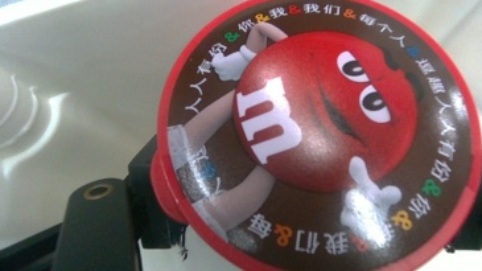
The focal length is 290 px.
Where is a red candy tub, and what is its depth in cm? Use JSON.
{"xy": [318, 132], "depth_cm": 5.0}
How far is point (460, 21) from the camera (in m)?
0.133
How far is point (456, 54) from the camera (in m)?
0.143
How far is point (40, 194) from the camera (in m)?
0.074
